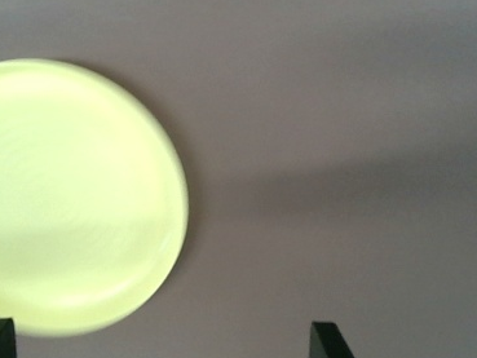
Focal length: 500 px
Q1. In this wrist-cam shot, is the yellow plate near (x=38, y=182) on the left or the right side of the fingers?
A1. left

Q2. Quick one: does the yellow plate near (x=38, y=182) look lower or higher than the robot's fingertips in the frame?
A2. higher

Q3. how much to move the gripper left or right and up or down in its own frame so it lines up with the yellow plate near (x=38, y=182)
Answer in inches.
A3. left 3.6, then up 0.8

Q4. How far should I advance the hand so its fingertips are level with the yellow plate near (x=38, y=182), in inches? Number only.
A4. 6.4

